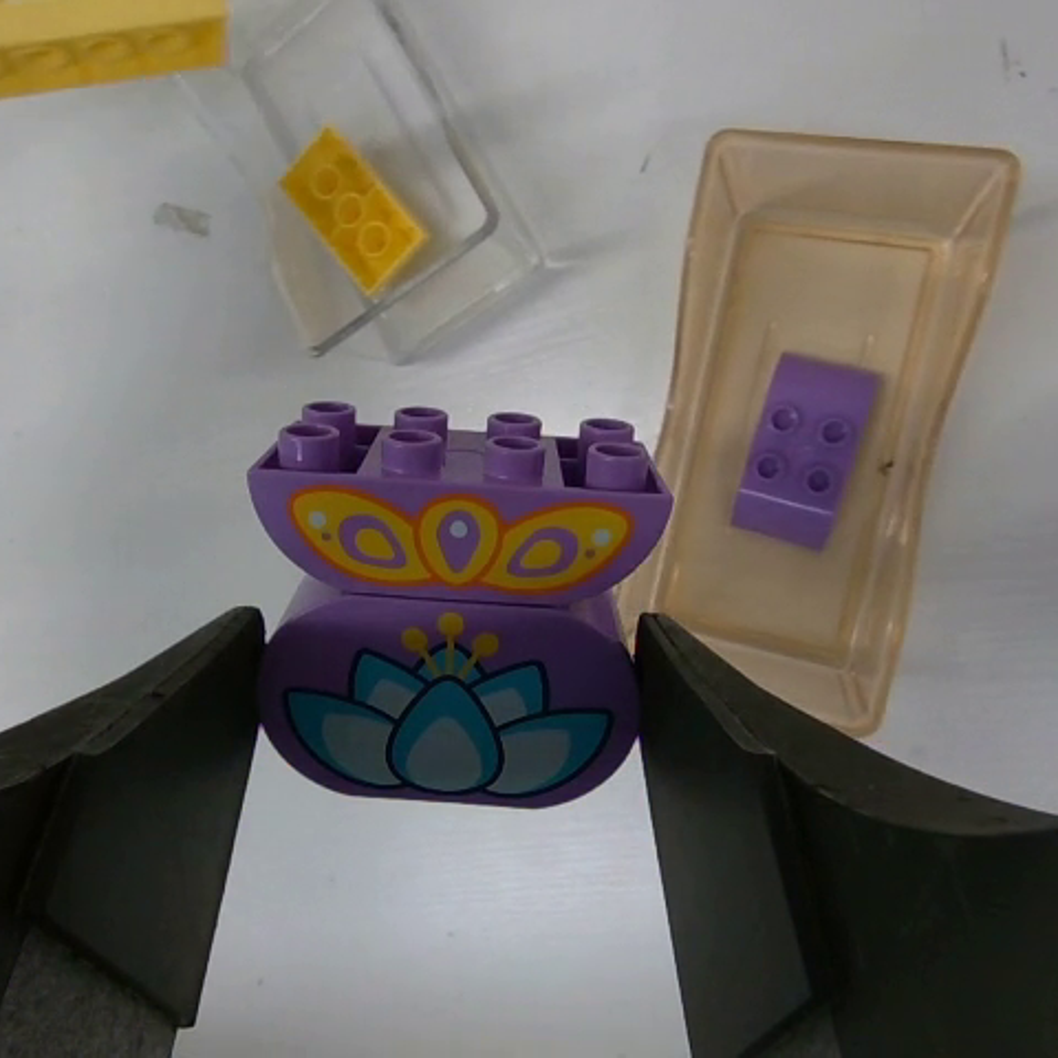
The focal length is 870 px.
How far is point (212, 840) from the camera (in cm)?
11.9
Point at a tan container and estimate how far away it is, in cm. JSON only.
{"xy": [847, 252], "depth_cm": 29.0}
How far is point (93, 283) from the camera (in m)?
0.400
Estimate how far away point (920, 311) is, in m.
0.284
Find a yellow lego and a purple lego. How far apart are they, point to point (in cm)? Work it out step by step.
Yellow lego: pixel (333, 186), depth ≈ 33.0 cm
Purple lego: pixel (818, 408), depth ≈ 27.6 cm
Offset in the image plane ≈ 18.9 cm
Depth offset = 33.0 - 27.6 = 5.4 cm
Straight-line distance = √(offset in the image plane² + depth offset²) = √(18.9² + 5.4²) = 19.7 cm
